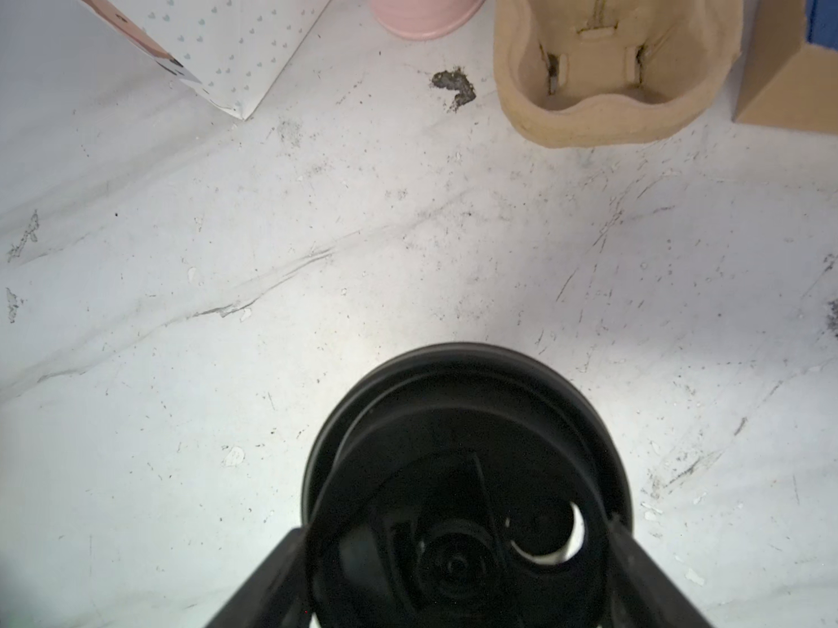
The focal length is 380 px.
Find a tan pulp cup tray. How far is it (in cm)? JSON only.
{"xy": [610, 71], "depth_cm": 21.2}
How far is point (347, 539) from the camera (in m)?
0.088
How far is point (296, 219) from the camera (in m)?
0.267
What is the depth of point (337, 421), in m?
0.101
